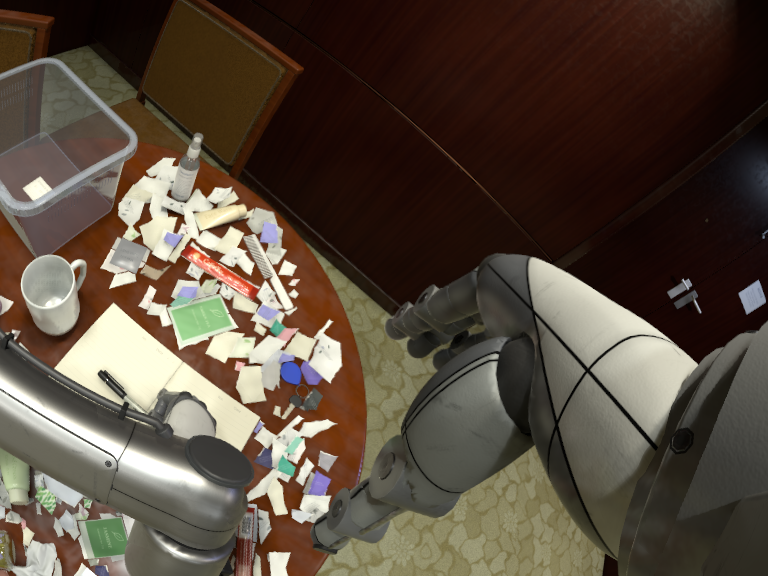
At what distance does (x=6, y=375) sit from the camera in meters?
0.138

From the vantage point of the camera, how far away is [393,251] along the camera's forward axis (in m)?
1.670

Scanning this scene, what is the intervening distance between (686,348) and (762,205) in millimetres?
1171

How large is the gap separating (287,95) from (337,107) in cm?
23.7

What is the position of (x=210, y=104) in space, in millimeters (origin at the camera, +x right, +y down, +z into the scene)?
(-527, -558, 970)

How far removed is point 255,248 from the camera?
0.676 meters

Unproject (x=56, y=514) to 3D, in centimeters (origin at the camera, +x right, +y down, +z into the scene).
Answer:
(-40.3, 27.9, 27.8)

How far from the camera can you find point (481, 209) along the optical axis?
1.398 meters

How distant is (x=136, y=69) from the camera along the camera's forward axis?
5.018 feet

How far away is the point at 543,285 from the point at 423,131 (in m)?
1.354

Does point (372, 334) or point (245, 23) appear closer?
point (245, 23)

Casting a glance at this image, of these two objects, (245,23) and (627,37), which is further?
(245,23)

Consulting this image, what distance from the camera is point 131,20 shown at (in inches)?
52.87

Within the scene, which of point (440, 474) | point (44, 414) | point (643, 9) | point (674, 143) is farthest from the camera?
point (674, 143)

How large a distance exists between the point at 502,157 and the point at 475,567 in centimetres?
176.7

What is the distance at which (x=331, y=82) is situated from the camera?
1.294 metres

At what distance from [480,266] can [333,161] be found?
1.478 m

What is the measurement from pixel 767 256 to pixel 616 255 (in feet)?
3.664

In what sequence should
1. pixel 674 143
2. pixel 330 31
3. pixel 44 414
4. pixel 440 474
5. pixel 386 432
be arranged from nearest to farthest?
pixel 440 474
pixel 44 414
pixel 674 143
pixel 330 31
pixel 386 432

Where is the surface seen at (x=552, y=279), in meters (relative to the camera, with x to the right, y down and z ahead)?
(0.046, -0.002, 0.095)

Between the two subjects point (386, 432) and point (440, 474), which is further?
point (386, 432)

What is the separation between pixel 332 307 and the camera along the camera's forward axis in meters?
0.716

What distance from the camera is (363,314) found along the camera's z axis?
179.7cm
